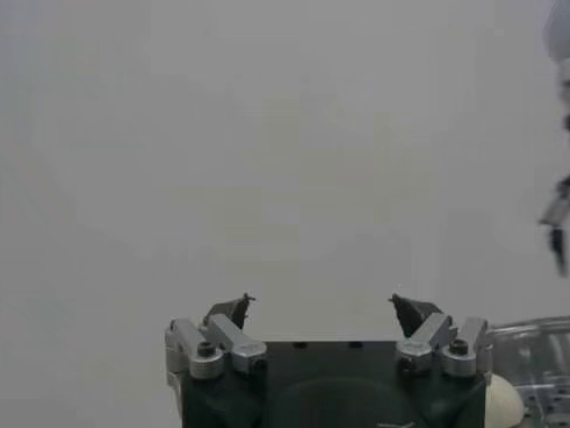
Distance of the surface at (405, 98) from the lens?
Approximately 60.5cm.

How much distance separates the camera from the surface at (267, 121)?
Approximately 57.9cm.

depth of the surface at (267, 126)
Approximately 57.9cm.

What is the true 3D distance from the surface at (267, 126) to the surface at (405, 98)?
Approximately 22.8cm.

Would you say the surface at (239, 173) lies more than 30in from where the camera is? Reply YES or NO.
NO.

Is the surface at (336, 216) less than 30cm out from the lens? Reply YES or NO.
NO.

